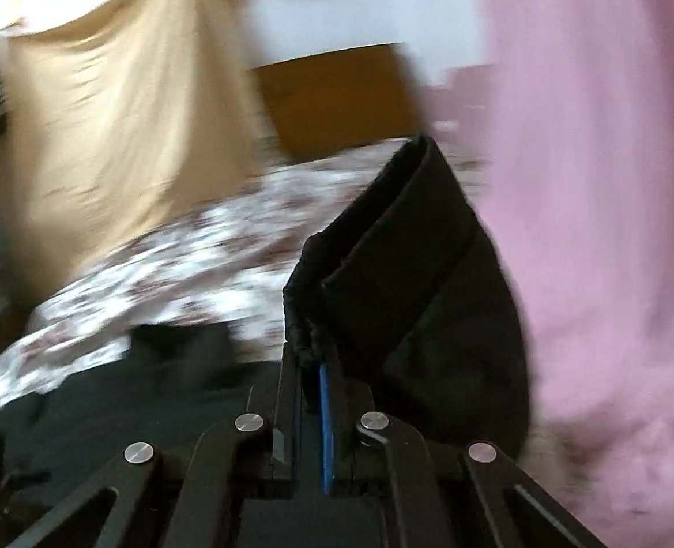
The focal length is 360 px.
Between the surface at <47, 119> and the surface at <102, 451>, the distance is 146.6 centimeters.
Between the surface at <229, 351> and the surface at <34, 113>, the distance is 150.9 centimeters.
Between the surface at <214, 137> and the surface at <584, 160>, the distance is 130.3 centimeters.
